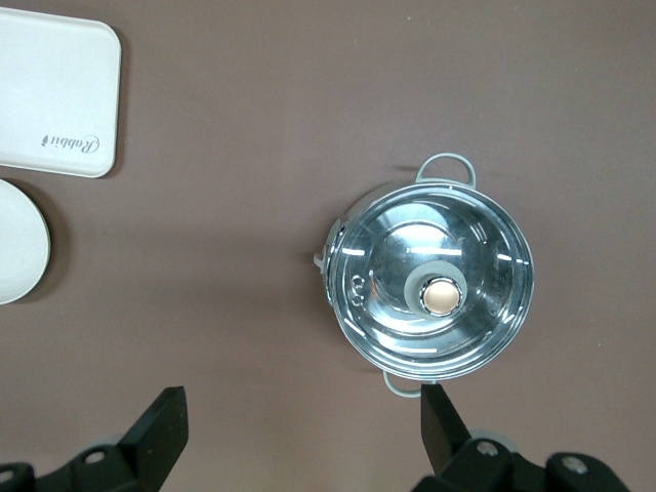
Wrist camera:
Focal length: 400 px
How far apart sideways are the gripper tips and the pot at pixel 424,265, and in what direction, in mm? 118 to the right
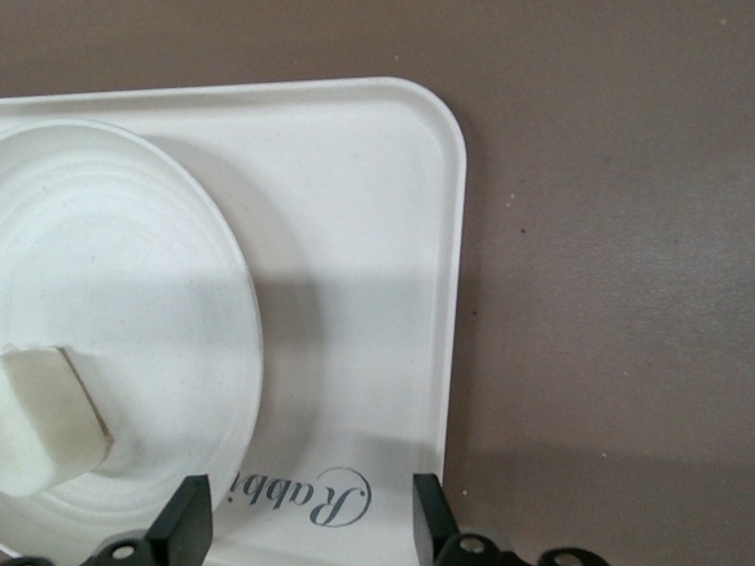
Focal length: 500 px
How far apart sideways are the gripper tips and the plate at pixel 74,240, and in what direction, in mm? 121 to the left
